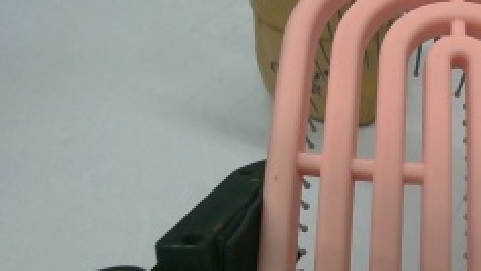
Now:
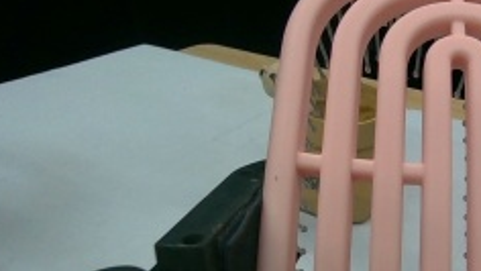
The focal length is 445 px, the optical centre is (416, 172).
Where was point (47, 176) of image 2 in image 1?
[5, 86]
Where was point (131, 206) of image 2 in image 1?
[102, 119]
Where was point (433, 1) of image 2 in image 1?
moved
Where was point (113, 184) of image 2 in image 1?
[80, 92]
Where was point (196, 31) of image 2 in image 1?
out of view
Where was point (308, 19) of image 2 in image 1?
moved
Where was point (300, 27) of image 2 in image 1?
moved
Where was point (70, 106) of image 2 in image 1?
out of view
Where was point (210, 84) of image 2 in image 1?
out of view
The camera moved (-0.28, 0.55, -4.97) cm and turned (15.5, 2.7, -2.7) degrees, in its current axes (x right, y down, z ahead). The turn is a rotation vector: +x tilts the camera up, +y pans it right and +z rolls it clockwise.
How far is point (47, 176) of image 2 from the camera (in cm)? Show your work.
In image 1: (5, 86)
Lens distortion: too large to triangulate
Depth by eye ~ 32.5 cm
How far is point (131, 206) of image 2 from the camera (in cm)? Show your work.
In image 1: (102, 119)
Lens distortion: small
Corrected for the turn = (102, 119) rotated by (-15.5, -2.7, 2.7) degrees = (70, 225)
Disparity in x = 70 - 131 = -61 px
Pixels from centre = 70 - 416 = -346 px
Depth = (focal length * move right - pixels from centre * move ahead) / disparity = (445 * (-0.28) - (-346) * (-4.97)) / (-61) = (-124.6 - 1719.62) / (-61) = -1844.22 / (-61) = 30.2 cm
